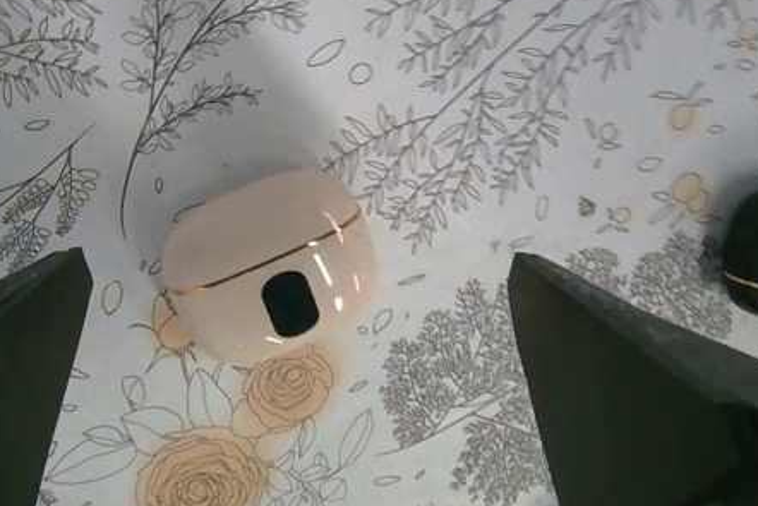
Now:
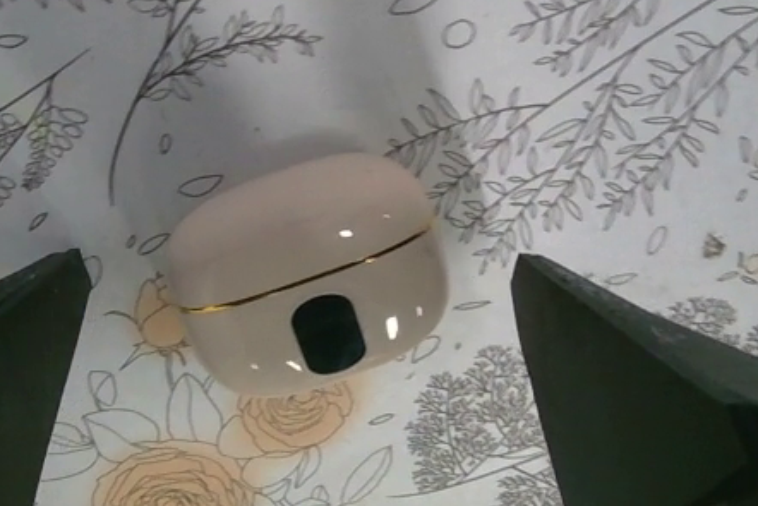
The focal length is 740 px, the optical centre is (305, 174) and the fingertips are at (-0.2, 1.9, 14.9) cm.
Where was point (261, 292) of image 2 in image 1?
[232, 274]
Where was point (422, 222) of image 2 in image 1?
[352, 212]
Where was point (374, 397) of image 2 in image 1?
[349, 367]
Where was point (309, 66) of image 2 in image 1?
[256, 112]
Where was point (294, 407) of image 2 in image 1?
[287, 385]
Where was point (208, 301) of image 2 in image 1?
[189, 285]
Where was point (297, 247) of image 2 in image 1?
[257, 238]
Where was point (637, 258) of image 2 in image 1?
[530, 223]
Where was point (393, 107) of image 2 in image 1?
[322, 134]
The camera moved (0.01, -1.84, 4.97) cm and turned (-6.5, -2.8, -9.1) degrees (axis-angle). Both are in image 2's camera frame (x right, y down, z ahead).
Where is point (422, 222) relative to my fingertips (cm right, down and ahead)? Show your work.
Same point in image 1: (352, 212)
Lens distortion: small
Without the rotation = (352, 212) rotated by (6.5, 2.8, 9.1) degrees = (388, 138)
Parallax in y = 138 − 222 = -84 px
Pixels from centre = 138 − 174 = -36 px
Depth = (focal length × move down − pixels from centre × move ahead) / parallax = (740 × (-1.84) − (-36) × 4.97) / (-84) = (-1361.6 − (-178.92)) / (-84) = -1182.68 / (-84) = 14.1 cm
Right of the camera = (x − centre x) × depth / focal length = (422 − 305) × 14.1 / 740 = 2.2 cm
Down from the camera = (y − centre y) × depth / focal length = (222 − 174) × 14.1 / 740 = 0.9 cm
Offset = (right, down, depth) − fingertips = (2.2, 0.9, 14.1) − (-0.2, 1.9, 14.9) = (2.4, -1.0, -0.8) cm
Is that point where the fingertips would close? maybe
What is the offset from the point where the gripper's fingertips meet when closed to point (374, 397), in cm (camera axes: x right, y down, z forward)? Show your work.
Same point in image 1: (349, 367)
Lens distortion: small
Without the rotation = (349, 367) rotated by (6.5, 2.8, 9.1) degrees = (360, 288)
Parallax in y = 288 − 397 = -109 px
Pixels from centre = 288 − 174 = 114 px
Depth = (focal length × move down − pixels from centre × move ahead) / parallax = (740 × (-1.84) − 114 × 4.97) / (-109) = (-1361.6 − 566.58) / (-109) = -1928.18 / (-109) = 17.7 cm
Right of the camera = (x − centre x) × depth / focal length = (374 − 305) × 17.7 / 740 = 1.7 cm
Down from the camera = (y − centre y) × depth / focal length = (397 − 174) × 17.7 / 740 = 5.3 cm
Offset = (right, down, depth) − fingertips = (1.7, 5.3, 17.7) − (-0.2, 1.9, 14.9) = (1.9, 3.4, 2.8) cm
Is that point where the fingertips would close? no
